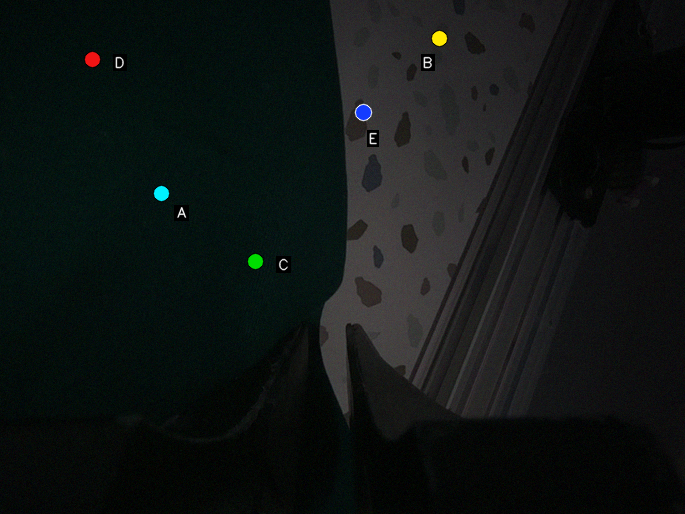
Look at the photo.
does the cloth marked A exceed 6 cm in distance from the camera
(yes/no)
yes
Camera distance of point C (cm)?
14.1
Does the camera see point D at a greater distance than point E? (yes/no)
no
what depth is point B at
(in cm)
23.1
